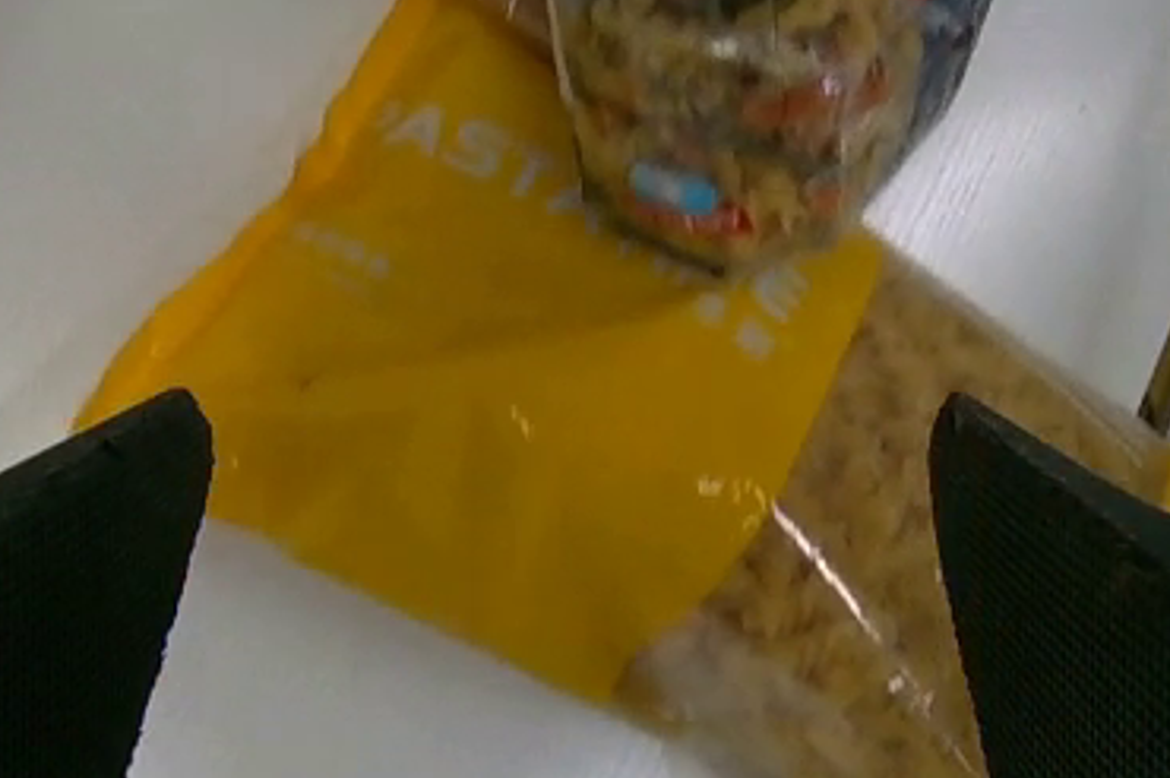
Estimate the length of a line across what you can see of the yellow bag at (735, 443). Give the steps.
True size: about 14.1 cm
Opposite edges: (559, 689), (879, 244)
Size in pixels = sqrt((879 - 559)^2 + (689 - 244)^2) = 548 px
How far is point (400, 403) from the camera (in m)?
0.281
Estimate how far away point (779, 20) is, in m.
0.221
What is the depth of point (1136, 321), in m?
0.404
